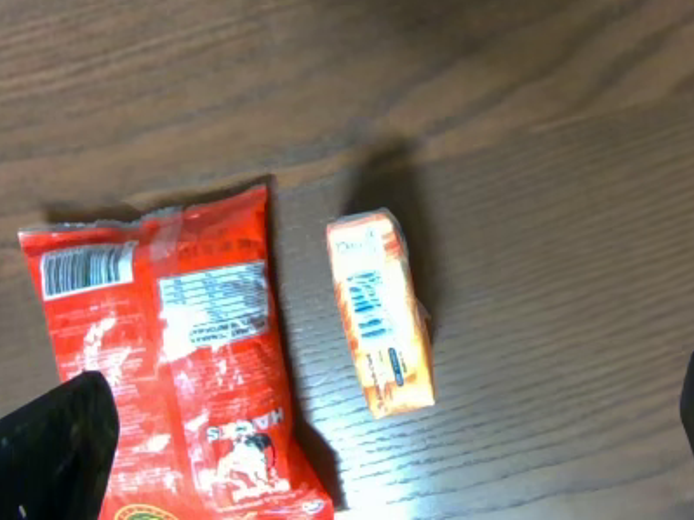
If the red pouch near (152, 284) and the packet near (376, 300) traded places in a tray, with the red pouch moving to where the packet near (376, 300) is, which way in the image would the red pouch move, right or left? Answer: Right
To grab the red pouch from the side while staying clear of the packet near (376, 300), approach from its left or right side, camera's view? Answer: Left
